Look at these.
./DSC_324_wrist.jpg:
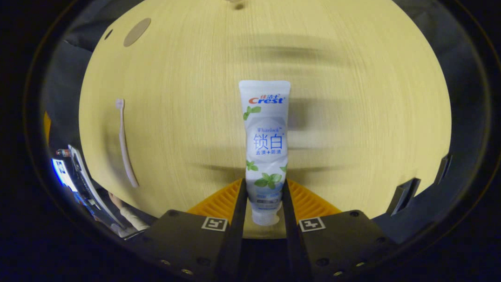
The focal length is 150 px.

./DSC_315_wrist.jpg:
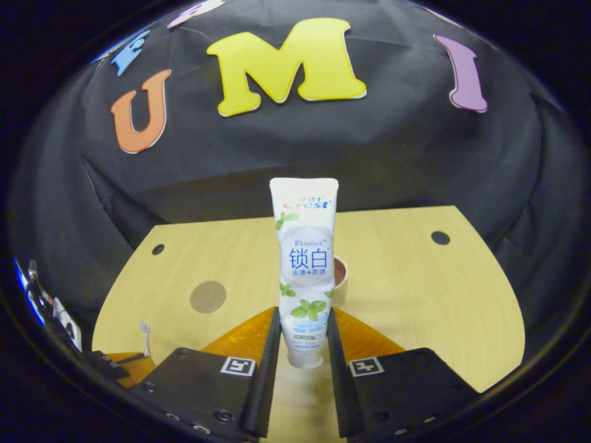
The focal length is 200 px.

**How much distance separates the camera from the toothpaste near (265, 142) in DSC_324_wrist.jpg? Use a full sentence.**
The toothpaste near (265, 142) in DSC_324_wrist.jpg lies at roughly 11.6cm from the camera.

